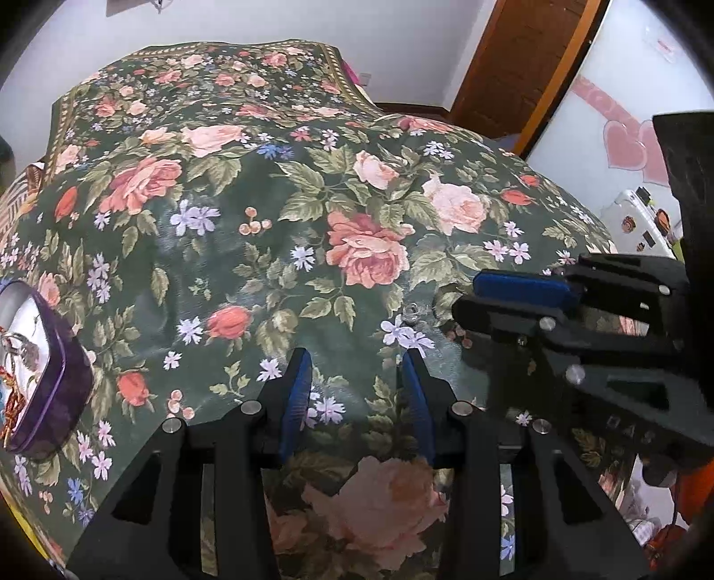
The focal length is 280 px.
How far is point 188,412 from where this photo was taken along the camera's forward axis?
93 millimetres

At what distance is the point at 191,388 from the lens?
101 millimetres

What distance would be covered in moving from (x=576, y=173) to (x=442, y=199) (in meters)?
1.090

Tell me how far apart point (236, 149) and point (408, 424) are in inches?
8.05

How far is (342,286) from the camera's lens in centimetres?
15.5

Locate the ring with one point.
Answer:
(411, 312)

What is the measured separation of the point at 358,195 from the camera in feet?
0.588

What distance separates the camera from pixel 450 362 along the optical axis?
0.132 m

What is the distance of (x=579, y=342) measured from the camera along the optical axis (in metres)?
0.071

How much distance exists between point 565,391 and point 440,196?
14.6 cm

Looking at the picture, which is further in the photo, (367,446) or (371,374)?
(371,374)

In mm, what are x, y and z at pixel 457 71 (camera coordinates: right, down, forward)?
(766, -1666, 1524)

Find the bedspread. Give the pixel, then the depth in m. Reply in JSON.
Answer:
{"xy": [268, 200], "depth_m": 0.152}

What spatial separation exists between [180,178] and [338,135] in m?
0.121

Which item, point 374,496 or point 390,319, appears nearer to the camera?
point 374,496

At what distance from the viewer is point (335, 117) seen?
453 millimetres

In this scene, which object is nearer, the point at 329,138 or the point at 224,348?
the point at 224,348

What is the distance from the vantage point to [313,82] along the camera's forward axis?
51.1cm

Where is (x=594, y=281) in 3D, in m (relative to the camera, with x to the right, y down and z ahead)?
(0.117, -0.003, 0.098)
